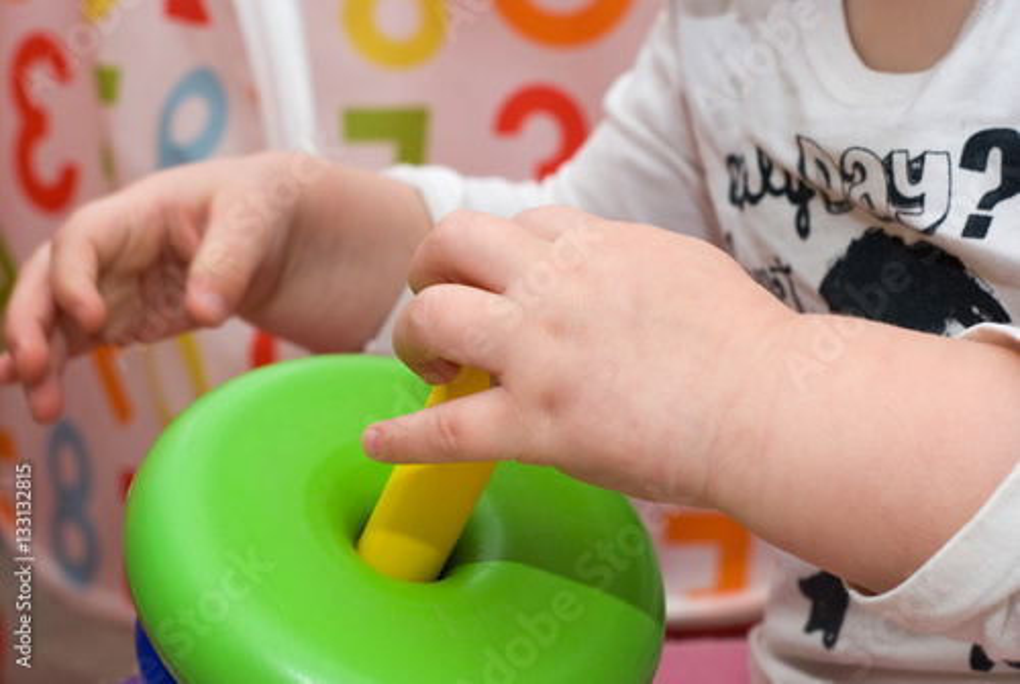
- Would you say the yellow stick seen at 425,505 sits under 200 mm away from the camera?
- nope
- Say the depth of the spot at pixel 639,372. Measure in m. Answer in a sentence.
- The estimated depth of the spot at pixel 639,372 from the camera is 0.331 m.
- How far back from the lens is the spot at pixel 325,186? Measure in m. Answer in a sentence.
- The z-distance from the camera to the spot at pixel 325,186 is 0.493 m.
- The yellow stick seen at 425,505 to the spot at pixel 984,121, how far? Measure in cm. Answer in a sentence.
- The distance from the yellow stick seen at 425,505 to the spot at pixel 984,121 is 16.6 cm.
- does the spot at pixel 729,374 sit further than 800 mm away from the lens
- nope
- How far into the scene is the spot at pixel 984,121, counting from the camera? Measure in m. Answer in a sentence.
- Along the camera's viewing axis, the spot at pixel 984,121 is 0.386 m out.
